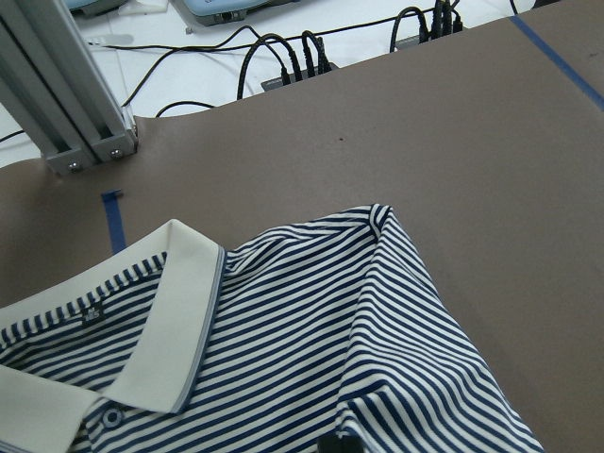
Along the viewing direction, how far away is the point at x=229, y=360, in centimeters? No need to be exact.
27
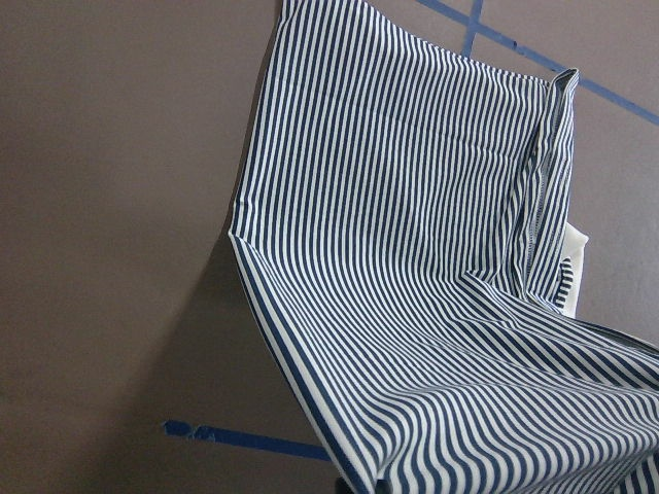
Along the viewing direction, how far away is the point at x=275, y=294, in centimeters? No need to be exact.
29
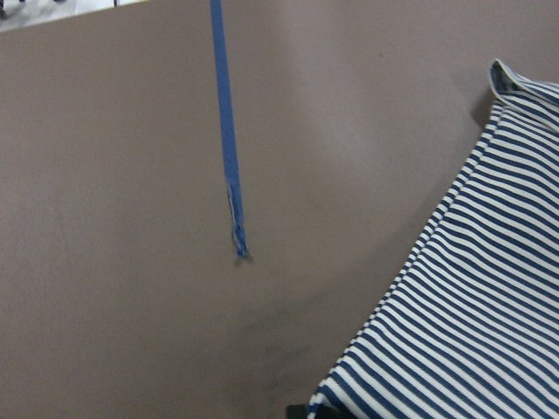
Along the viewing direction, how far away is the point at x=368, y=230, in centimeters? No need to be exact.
25
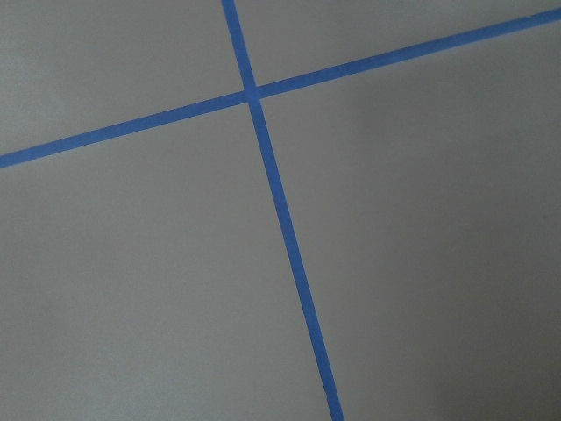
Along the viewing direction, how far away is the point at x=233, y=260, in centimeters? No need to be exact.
34
